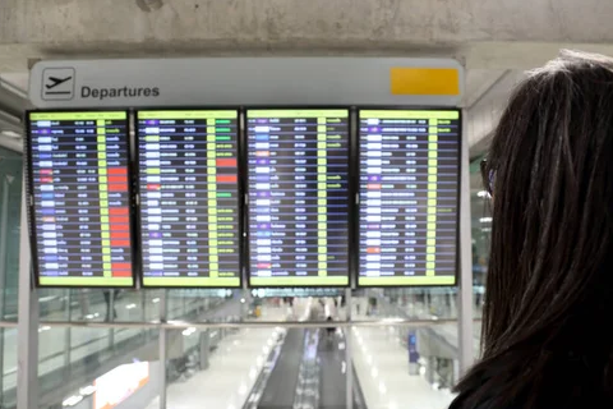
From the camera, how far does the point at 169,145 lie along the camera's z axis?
2.87 meters

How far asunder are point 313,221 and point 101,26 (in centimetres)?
197

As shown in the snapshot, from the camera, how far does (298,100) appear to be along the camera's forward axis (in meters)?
2.91

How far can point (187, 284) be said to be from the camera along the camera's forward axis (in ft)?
9.43

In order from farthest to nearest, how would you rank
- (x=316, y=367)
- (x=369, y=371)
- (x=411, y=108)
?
(x=316, y=367)
(x=369, y=371)
(x=411, y=108)

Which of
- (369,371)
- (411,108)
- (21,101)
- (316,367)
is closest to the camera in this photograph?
(411,108)

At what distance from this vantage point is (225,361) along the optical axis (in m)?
8.83

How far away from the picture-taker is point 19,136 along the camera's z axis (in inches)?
221

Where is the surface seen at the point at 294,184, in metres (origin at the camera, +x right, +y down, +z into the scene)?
(-0.07, -0.13, 2.82)

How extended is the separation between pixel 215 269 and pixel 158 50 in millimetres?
1613

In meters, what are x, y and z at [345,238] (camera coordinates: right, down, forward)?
(0.25, 0.22, 2.80)

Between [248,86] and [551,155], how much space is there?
8.41 feet

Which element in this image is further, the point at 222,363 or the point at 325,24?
the point at 222,363

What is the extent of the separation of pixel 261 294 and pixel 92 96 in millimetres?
1729

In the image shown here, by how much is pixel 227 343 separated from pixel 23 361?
6.31 m

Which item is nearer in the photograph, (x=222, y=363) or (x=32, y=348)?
(x=32, y=348)

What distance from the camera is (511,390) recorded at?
0.49m

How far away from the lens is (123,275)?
115 inches

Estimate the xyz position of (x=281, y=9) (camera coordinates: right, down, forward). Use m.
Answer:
(-0.17, -1.32, 2.98)

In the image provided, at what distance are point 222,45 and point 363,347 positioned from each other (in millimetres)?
8167

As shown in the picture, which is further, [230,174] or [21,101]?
[21,101]

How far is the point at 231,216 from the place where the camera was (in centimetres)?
283

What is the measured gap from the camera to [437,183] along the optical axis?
2.79m
